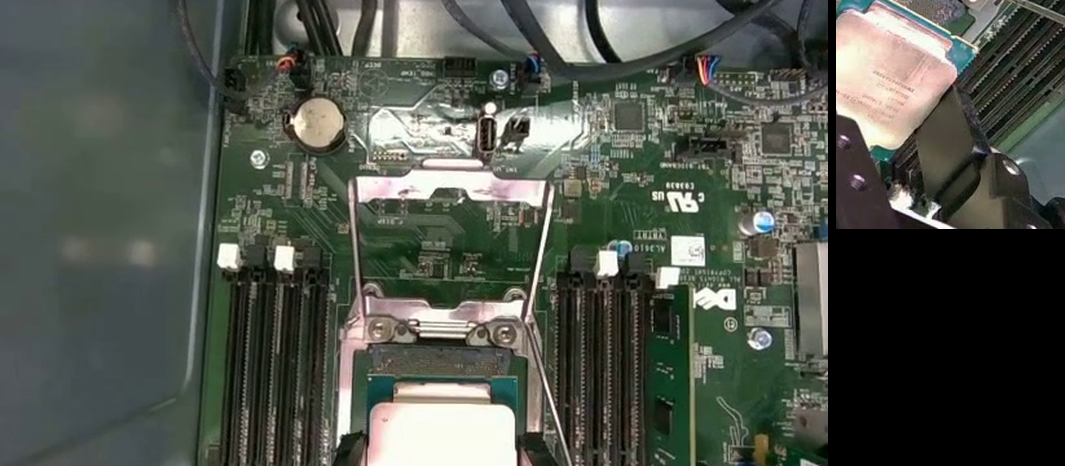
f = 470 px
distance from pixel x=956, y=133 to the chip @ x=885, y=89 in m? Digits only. 0.026
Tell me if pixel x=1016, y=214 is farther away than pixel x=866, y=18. No
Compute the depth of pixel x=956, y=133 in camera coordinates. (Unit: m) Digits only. 0.141
